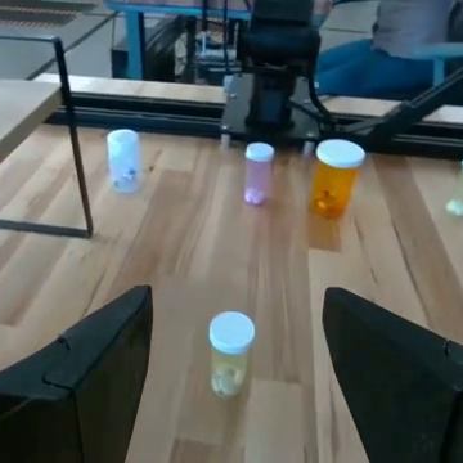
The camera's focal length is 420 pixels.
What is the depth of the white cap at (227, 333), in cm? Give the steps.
True size: about 2.6 cm
Edges: (210, 333), (254, 333)
Size in the image = 254 - 210 = 44 px
Distance = focal length * true size / size in the image = 420 * 2.6 / 44 = 24.8 cm
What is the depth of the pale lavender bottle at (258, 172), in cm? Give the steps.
True size: about 6.5 cm
Edges: (257, 205), (260, 143)
Size in the image = sqrt((260 - 257)^2 + (205 - 143)^2) = 62 px
Distance = focal length * true size / size in the image = 420 * 6.5 / 62 = 44.0 cm
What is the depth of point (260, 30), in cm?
47.7
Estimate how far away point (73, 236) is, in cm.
39.9
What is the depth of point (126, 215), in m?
0.428
